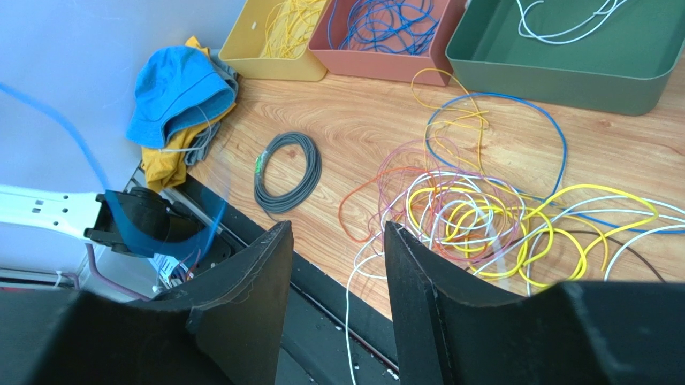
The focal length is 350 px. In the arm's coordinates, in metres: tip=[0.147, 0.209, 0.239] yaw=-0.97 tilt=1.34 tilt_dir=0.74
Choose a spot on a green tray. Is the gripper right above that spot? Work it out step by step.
Green tray: at (605, 82)
Spot straight below the gripper: (461, 293)
Gap right in the picture ≈ 0.149 m
Gap up in the picture ≈ 0.148 m
Picture right, in the arm's axes = (cos(yaw), sin(yaw)) = (cos(-0.97), sin(-0.97)) = (0.565, -0.825)
Picture up, in the arm's axes = (-sin(yaw), cos(yaw)) = (0.825, 0.565)
Move = gap right × picture right + gap up × picture up = 0.149 × (0.565, -0.825) + 0.148 × (0.825, 0.565) = (0.206, -0.039) m
Target = tip + move = (0.147, 0.209) + (0.206, -0.039) = (0.353, 0.170) m
Length of the move = √(0.206² + (-0.039)²) = 0.210 m
Lined up (within 0.02 m)? 0.210 ≥ 0.02, so no
